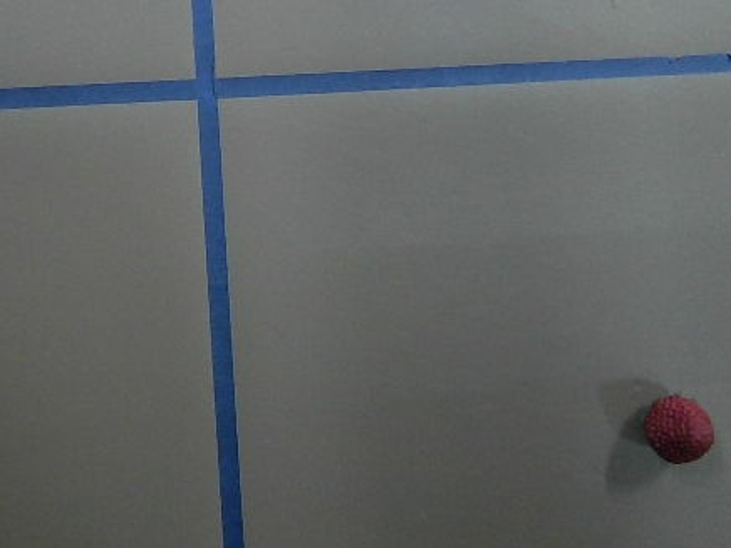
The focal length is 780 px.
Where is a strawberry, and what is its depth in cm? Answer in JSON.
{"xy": [678, 429], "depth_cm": 36.3}
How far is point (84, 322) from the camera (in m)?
0.37
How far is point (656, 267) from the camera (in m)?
0.39
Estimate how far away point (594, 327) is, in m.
0.39
